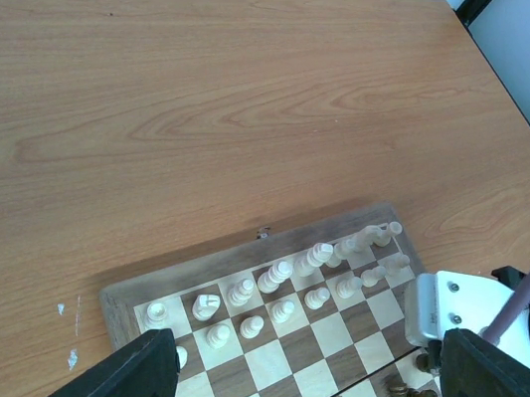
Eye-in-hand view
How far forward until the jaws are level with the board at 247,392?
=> 13.4 cm.
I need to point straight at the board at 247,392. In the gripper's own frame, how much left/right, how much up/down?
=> 4.6 cm left; 17.2 cm down.
